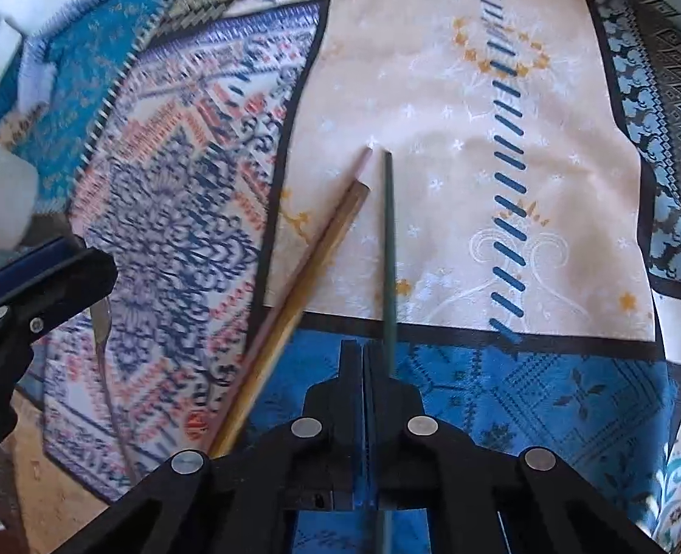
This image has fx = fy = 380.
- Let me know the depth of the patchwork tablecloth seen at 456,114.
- 153 millimeters
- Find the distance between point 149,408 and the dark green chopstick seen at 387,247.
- 146 millimeters
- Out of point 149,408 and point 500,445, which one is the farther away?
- point 149,408
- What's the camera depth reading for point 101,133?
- 231 millimeters
